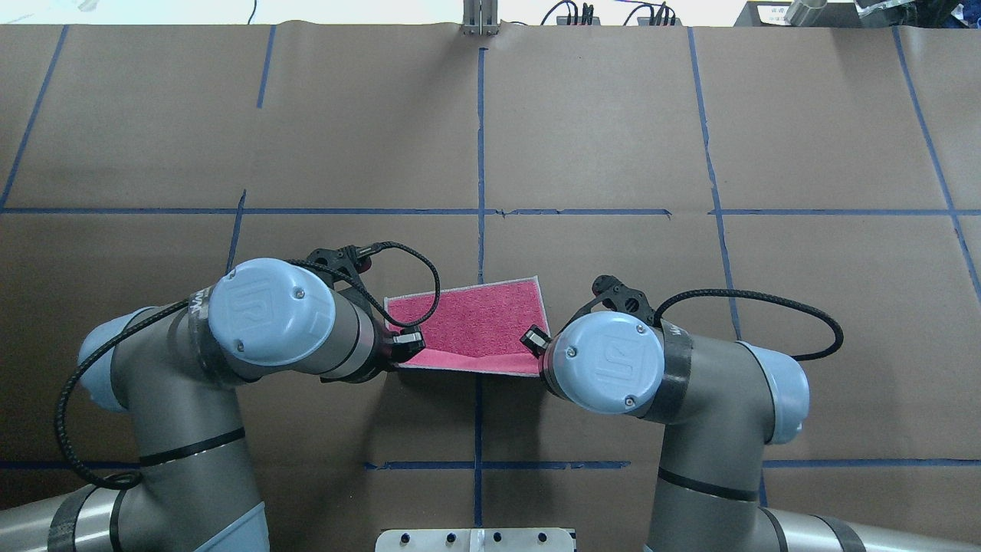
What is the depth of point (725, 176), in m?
0.928
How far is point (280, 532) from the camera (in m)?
0.719
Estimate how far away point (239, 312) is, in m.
0.372
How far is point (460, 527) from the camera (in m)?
0.720
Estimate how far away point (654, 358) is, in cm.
38.9
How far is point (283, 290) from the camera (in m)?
0.373
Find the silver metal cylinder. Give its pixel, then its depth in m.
(801, 13), 1.078 m
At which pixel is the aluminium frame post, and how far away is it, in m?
(480, 17), 0.990 m
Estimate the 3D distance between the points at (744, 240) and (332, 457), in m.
0.727
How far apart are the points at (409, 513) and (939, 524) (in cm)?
72.7
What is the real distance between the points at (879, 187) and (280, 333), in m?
1.000
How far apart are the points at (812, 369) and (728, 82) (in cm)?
53.3
